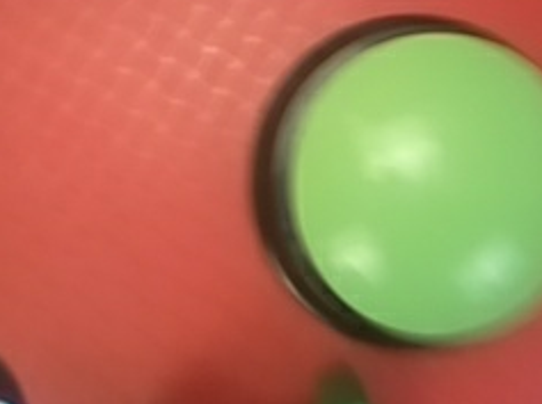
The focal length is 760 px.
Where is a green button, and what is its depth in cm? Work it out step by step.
Pixel: (437, 158)
Edges: (440, 33), (440, 341)
Span in pixels = 341 - 33 = 308 px
True span ≈ 7.2 cm
Distance from the camera = focal length · true span / span in pixels = 760 · 7.2 / 308 = 17.8 cm
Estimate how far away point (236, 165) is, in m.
0.21
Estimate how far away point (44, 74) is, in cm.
20.4
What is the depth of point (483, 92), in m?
0.18
